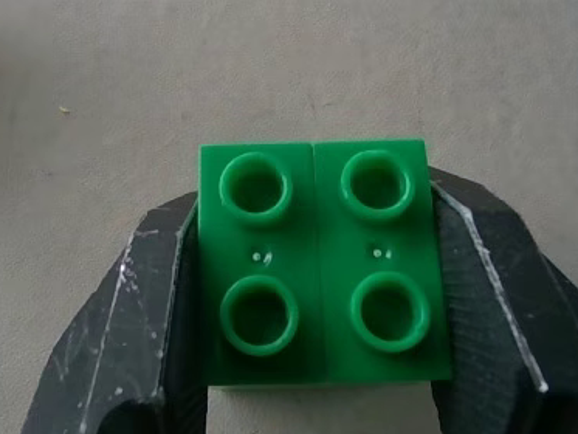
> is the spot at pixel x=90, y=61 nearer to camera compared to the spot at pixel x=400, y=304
no
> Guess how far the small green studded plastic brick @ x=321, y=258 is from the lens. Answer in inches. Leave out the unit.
3.4
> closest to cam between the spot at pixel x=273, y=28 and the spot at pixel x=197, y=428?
spot at pixel x=197, y=428
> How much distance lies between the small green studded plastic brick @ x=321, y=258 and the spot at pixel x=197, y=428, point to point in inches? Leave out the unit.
1.1
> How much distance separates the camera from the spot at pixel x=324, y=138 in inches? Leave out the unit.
4.3
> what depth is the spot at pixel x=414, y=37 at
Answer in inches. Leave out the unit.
4.9
